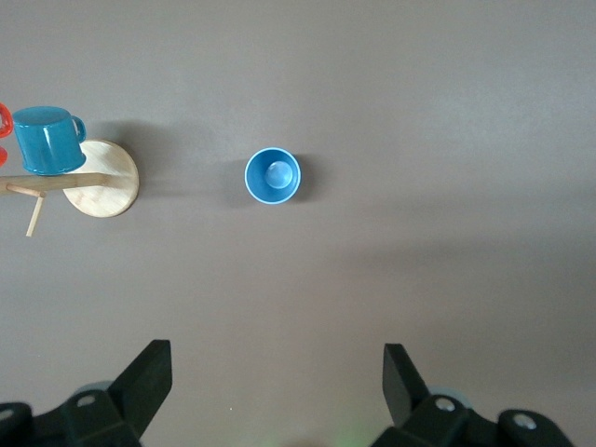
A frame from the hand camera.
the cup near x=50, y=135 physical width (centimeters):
8.6
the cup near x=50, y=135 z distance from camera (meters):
0.454
